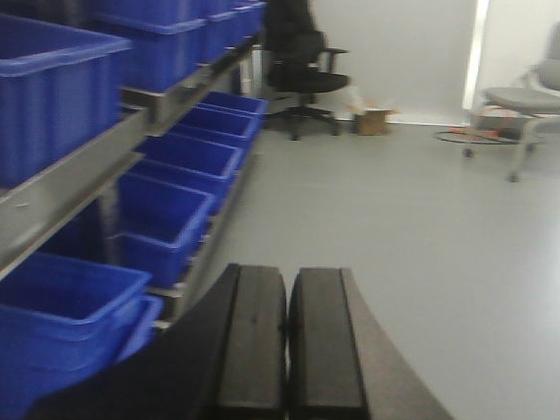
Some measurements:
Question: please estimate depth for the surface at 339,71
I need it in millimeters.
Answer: Maybe 3956 mm.

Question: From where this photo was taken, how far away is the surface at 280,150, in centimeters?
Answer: The camera is 348.1 cm from the surface at 280,150.

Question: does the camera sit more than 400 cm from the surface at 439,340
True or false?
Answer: false

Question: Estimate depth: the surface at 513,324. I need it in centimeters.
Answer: I'd estimate 170.1 cm.

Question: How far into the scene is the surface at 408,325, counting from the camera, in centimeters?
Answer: About 169.0 cm.

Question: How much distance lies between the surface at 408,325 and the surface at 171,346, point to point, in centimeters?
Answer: About 170.8 cm apart.

